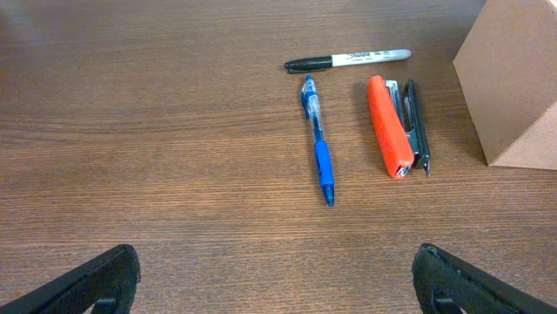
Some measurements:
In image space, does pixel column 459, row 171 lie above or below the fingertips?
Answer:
Above
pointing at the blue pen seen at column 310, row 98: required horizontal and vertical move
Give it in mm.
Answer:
Right 30 millimeters, then up 3 millimeters
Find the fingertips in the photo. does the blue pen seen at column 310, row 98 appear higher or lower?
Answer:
Higher
